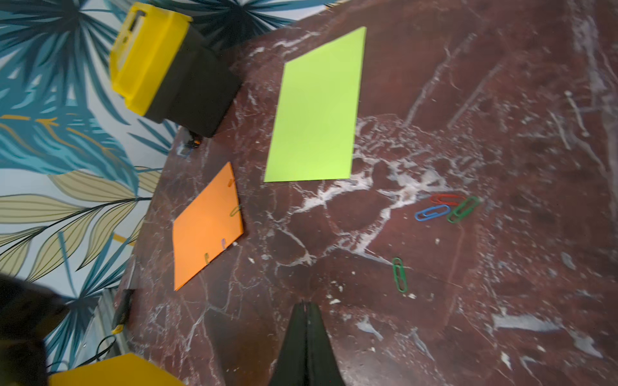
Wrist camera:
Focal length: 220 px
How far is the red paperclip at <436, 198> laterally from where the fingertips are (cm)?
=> 12.3 centimetres right.
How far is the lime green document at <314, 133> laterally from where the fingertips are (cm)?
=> 1.3 centimetres right.
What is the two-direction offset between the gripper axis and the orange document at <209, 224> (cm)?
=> 18.0 centimetres left; 14.8 centimetres down.
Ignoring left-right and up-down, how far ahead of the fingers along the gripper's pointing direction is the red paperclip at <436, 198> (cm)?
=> ~11.6 centimetres.
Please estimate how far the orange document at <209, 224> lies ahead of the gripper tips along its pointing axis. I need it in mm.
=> ~274 millimetres.
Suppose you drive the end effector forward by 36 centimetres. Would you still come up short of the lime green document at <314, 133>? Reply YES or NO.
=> NO.
